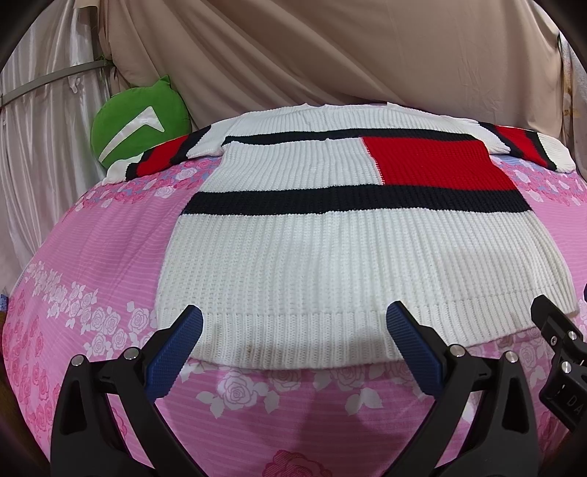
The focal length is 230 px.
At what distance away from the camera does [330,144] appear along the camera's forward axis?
304 mm

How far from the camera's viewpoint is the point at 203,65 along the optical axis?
44.8cm

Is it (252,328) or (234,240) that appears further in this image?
(234,240)

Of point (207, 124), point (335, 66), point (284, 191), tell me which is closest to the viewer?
point (284, 191)

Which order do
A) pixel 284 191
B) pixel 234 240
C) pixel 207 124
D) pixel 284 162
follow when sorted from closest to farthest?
pixel 234 240 < pixel 284 191 < pixel 284 162 < pixel 207 124

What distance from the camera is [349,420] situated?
8.8 cm

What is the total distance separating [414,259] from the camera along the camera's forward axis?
0.479 feet

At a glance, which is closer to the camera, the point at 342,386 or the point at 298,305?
the point at 342,386

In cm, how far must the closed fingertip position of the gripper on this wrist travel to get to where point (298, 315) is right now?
1.0

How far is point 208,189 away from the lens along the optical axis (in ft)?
0.840

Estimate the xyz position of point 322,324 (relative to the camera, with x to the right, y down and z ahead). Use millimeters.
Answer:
(17, 48, 127)

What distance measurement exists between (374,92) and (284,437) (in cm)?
62.0

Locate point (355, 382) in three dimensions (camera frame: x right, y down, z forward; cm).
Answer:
(3.3, 7.5, 10.2)

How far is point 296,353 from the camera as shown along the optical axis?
0.383 ft

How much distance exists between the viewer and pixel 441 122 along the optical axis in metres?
0.331

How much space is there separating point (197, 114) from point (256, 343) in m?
0.682

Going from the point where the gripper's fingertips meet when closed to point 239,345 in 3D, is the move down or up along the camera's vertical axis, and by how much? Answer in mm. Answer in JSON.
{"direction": "down", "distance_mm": 27}

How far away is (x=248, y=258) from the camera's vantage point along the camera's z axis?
170 millimetres

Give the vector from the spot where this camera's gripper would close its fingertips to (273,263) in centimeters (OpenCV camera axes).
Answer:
(-1.4, -2.0, 3.3)

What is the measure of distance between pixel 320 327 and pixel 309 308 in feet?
0.048

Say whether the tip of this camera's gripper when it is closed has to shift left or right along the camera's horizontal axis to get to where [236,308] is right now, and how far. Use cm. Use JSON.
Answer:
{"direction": "left", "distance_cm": 3.7}

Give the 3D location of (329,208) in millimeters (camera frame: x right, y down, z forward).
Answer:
(32, -30, 199)

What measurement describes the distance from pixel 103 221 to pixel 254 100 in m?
0.484

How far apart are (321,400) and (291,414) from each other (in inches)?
0.71

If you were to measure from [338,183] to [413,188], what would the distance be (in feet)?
0.258

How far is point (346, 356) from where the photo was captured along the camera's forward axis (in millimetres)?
111

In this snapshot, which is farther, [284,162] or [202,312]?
[284,162]
